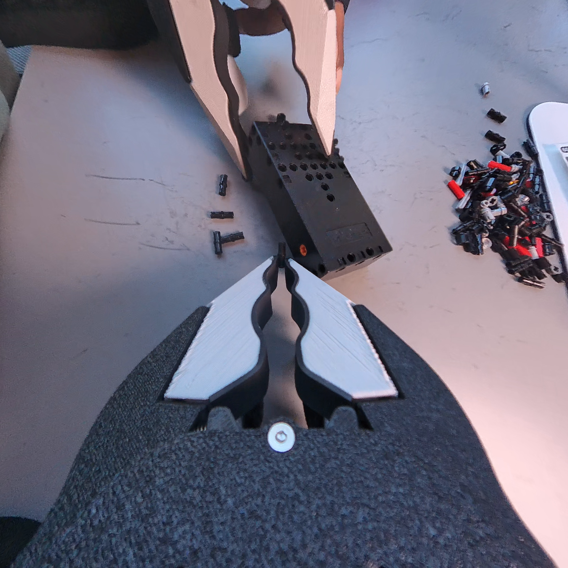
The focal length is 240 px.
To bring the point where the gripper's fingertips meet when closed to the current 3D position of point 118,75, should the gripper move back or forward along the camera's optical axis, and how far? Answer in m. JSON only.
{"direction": "forward", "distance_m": 0.051}

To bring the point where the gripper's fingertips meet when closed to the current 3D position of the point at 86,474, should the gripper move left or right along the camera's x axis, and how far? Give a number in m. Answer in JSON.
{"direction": "left", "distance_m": 0.041}

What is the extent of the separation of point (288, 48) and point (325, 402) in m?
0.30

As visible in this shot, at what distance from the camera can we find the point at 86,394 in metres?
0.14

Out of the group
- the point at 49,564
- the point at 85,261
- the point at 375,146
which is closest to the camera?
the point at 49,564

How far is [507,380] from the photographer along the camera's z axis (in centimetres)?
15.7

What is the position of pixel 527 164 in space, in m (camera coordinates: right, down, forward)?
(0.194, -0.095, 0.189)

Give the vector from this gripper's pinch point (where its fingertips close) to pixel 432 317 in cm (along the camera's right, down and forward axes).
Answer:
(10.3, 3.7, 1.3)

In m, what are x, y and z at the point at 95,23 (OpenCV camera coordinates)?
(-0.156, -0.216, 0.197)

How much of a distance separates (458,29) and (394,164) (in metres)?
0.20

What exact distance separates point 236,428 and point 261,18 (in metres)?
0.25

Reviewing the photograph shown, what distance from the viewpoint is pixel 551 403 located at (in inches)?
6.08

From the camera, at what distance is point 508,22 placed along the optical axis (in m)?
0.26

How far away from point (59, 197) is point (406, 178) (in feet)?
0.86

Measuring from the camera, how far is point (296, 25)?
124 mm

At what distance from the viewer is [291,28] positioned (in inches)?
4.92

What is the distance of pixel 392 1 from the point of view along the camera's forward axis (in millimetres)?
254

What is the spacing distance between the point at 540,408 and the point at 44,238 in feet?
1.13

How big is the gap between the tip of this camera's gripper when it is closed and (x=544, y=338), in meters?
0.19

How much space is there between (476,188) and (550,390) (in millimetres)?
149

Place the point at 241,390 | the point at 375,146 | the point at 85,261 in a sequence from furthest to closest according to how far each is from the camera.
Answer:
the point at 375,146
the point at 85,261
the point at 241,390

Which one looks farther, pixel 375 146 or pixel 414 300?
pixel 375 146

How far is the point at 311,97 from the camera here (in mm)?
137

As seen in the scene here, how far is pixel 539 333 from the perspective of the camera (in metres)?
0.17

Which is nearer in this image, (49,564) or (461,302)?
(49,564)

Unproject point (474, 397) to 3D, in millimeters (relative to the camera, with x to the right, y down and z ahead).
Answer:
(122, 73, 153)

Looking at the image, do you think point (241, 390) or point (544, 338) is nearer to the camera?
point (241, 390)
